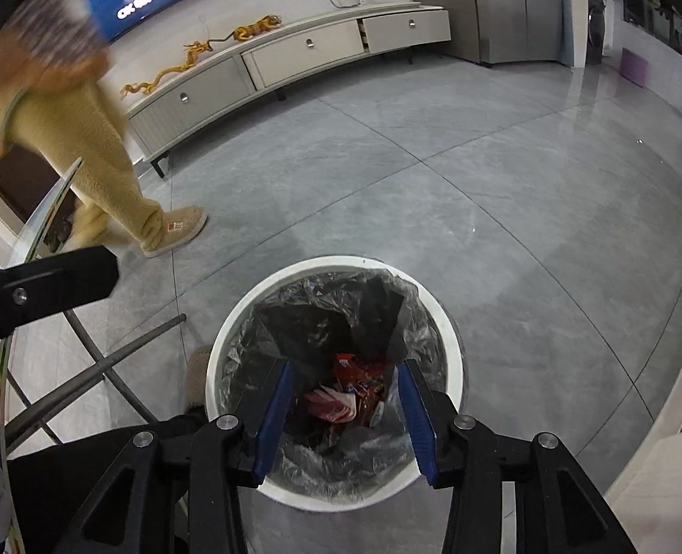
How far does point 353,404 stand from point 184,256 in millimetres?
717

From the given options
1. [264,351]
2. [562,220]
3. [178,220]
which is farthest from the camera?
[178,220]

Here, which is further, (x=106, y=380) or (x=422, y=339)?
(x=106, y=380)

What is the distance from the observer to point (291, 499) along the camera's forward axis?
17.7 centimetres

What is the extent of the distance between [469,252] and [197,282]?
0.675 m

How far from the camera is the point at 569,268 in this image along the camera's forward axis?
1.606 feet

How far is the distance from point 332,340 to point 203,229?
68.6cm

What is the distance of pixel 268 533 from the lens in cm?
35.0

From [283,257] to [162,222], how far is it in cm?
48.9

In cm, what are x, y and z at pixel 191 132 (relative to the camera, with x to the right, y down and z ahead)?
(-71.1, -69.7, 112.8)

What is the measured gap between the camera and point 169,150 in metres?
1.325

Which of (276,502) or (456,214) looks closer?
(276,502)

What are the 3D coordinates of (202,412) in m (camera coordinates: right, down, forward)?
(-0.233, 0.223, 0.407)

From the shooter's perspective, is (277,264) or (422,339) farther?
(277,264)

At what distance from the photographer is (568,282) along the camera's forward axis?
1.558ft

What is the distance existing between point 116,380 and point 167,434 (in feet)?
0.454

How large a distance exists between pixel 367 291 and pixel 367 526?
38.9 cm

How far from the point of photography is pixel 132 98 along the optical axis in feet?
3.207

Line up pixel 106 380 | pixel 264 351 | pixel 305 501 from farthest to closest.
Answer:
pixel 106 380
pixel 264 351
pixel 305 501

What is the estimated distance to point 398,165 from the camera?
30.76 inches

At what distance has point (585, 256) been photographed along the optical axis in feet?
1.617

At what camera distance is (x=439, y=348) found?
0.223 meters

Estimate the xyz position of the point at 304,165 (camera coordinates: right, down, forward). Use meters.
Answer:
(-0.117, -0.359, 0.883)
